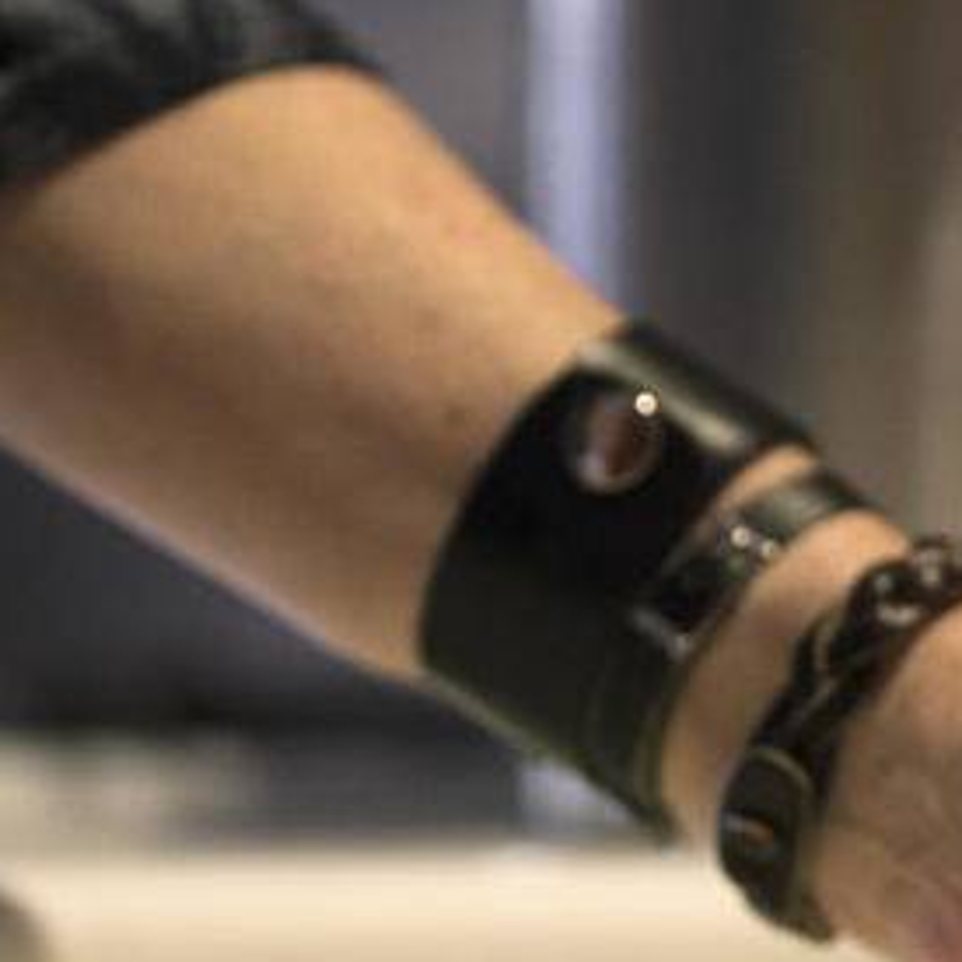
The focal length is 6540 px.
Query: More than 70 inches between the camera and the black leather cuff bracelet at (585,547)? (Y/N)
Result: N.
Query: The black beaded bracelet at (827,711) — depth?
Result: 40.9 inches.
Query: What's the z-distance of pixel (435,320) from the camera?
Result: 42.6 inches.
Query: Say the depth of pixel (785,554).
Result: 41.8 inches.
